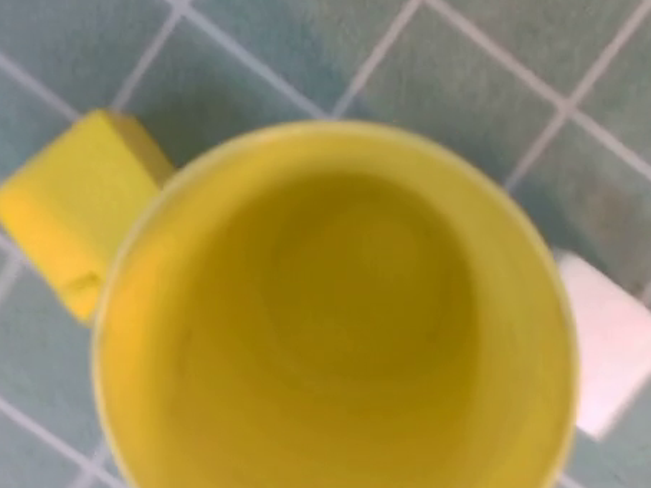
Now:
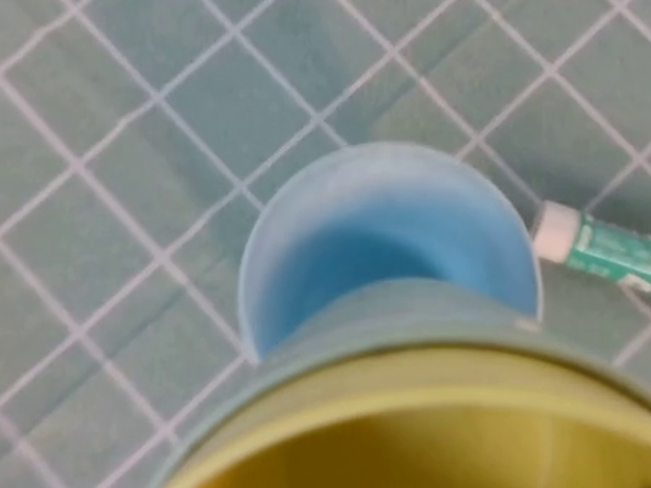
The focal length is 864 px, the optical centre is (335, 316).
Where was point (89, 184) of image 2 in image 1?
out of view
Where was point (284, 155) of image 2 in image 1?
out of view
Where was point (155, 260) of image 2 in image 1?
out of view
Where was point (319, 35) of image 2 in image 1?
out of view
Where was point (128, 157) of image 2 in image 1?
out of view
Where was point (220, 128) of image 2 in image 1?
out of view
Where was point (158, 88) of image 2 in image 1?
out of view
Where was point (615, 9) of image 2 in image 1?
out of view
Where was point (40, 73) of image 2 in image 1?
out of view
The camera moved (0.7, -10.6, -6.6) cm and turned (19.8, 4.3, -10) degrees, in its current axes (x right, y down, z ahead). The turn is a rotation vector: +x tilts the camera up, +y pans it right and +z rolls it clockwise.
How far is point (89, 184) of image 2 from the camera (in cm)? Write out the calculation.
In image 1: out of view, so can't triangulate
Depth ≈ 34.8 cm
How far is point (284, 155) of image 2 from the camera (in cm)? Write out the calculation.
In image 1: out of view, so can't triangulate
Depth ≈ 35.3 cm
